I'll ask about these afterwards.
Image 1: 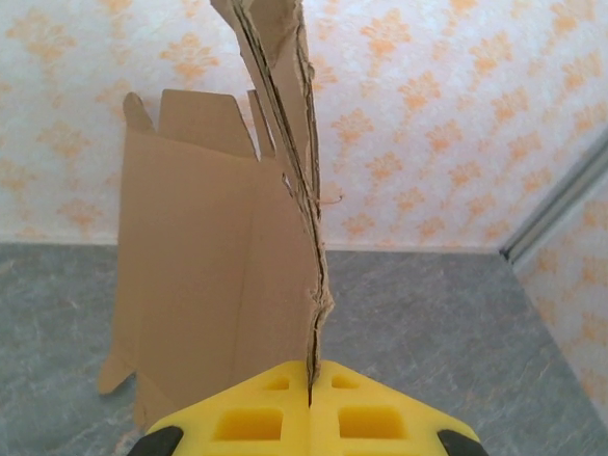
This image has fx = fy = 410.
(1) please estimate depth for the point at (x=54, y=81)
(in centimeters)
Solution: In this image, the depth of the point at (x=54, y=81) is roughly 44.2 centimeters.
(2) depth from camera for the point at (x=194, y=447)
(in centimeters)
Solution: The point at (x=194, y=447) lies at roughly 5.8 centimeters from the camera.
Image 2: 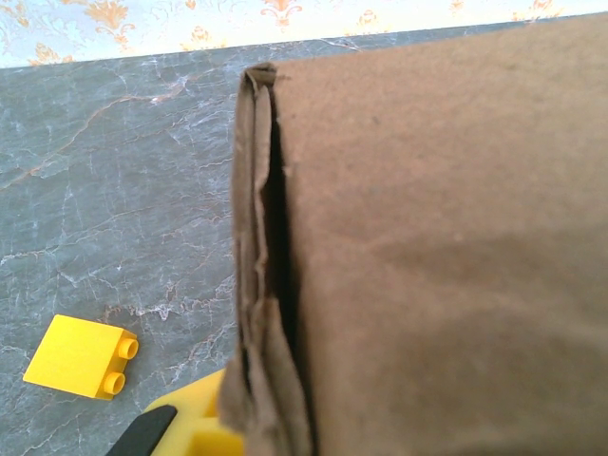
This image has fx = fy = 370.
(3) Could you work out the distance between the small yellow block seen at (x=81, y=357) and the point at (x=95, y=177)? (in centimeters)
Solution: The small yellow block seen at (x=81, y=357) and the point at (x=95, y=177) are 12.3 centimeters apart.
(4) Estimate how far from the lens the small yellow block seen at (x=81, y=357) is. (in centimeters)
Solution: Measured from the camera, the small yellow block seen at (x=81, y=357) is 17.3 centimeters away.
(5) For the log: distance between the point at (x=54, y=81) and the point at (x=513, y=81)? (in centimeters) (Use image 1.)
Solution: As the crow flies, the point at (x=54, y=81) to the point at (x=513, y=81) is 55.8 centimeters.
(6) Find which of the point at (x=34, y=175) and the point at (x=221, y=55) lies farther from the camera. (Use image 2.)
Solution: From the camera's viewpoint, the farther of the point at (x=34, y=175) and the point at (x=221, y=55) is the point at (x=221, y=55).
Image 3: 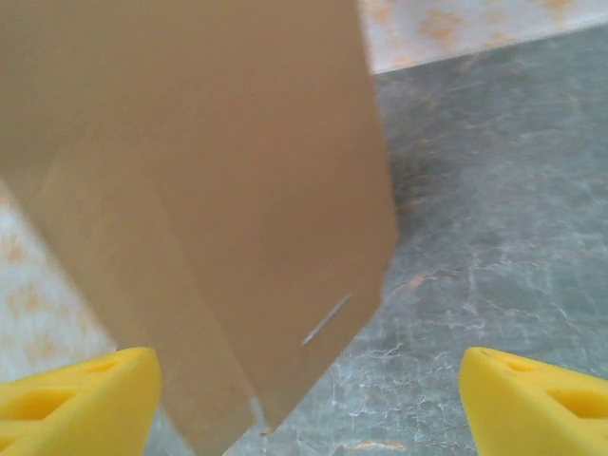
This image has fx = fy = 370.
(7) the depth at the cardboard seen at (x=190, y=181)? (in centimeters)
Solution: The z-distance from the camera to the cardboard seen at (x=190, y=181) is 18.6 centimeters.
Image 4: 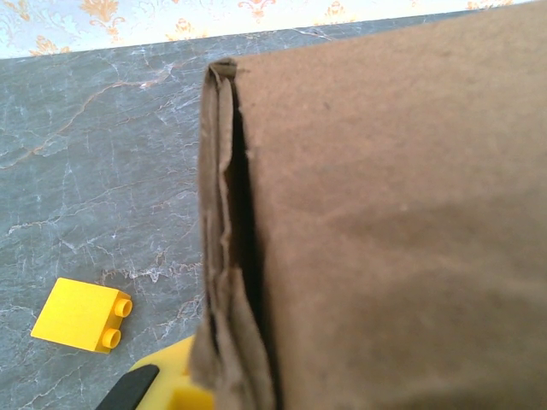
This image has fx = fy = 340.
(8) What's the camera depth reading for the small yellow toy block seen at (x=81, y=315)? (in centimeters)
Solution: Seen from the camera, the small yellow toy block seen at (x=81, y=315) lies at a depth of 17.5 centimeters.
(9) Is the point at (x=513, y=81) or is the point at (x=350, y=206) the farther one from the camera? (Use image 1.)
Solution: Comparing how far the point at (x=513, y=81) and the point at (x=350, y=206) are from the camera, the farther is the point at (x=350, y=206).
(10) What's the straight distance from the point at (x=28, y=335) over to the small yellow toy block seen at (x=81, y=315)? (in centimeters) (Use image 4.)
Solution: The real-world distance between the point at (x=28, y=335) and the small yellow toy block seen at (x=81, y=315) is approximately 4.3 centimeters.
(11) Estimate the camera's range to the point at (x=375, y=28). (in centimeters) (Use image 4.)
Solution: The point at (x=375, y=28) is at a depth of 28.4 centimeters.
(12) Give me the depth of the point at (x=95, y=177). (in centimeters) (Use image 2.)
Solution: The depth of the point at (x=95, y=177) is 24.6 centimeters.
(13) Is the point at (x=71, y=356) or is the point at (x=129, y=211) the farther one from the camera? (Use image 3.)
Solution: Seen from the camera, of the point at (x=71, y=356) and the point at (x=129, y=211) the further one is the point at (x=71, y=356).
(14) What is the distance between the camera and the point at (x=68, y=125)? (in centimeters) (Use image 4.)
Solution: The camera sees the point at (x=68, y=125) at a depth of 26.4 centimeters.
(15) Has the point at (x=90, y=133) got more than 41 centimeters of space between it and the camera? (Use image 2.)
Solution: Nope.
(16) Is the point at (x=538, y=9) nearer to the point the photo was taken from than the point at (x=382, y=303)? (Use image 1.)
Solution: Yep.
